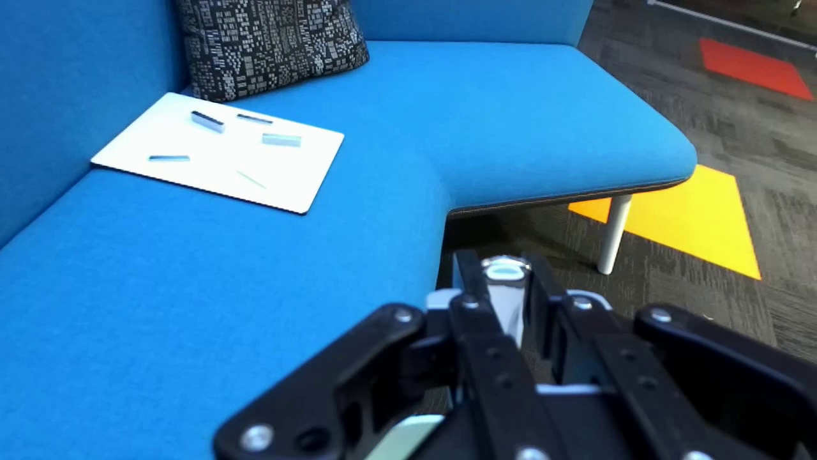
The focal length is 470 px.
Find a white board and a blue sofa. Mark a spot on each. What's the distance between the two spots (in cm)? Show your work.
White board: at (223, 172), depth: about 64.0 cm
Blue sofa: at (358, 256), depth: about 59.9 cm
Offset across the image: about 22.1 cm
Depth offset = 64.0 - 59.9 = 4.1 cm
Total distance = sqrt(offset across the image^2 + depth offset^2) = sqrt(22.1^2 + 4.1^2) = 22.5 cm
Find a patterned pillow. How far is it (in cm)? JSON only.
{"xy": [274, 44], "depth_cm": 77.8}
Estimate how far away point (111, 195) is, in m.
0.59
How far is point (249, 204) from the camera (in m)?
0.62
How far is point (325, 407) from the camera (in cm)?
8.9
